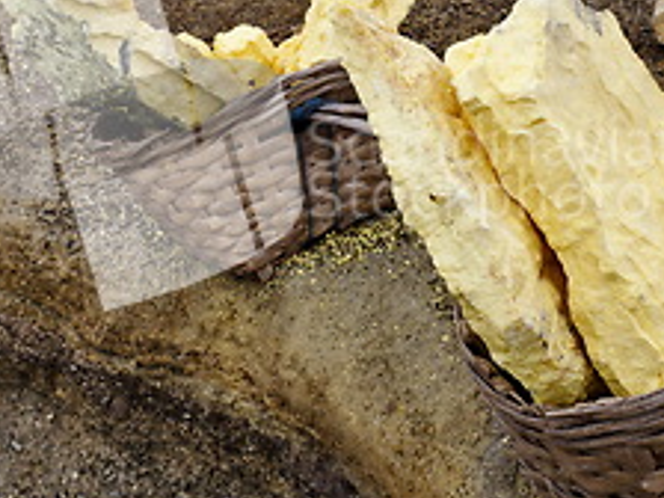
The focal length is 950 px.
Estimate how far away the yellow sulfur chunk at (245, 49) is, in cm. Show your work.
Opposite edges: (213, 38), (278, 54)
Physical span ~ 17.7 cm
Span in pixels = sqrt((278 - 213)**2 + (54 - 38)**2) = 67 px
Distance = focal length * physical span / span in pixels = 950 * 17.7 / 67 = 251.0 cm
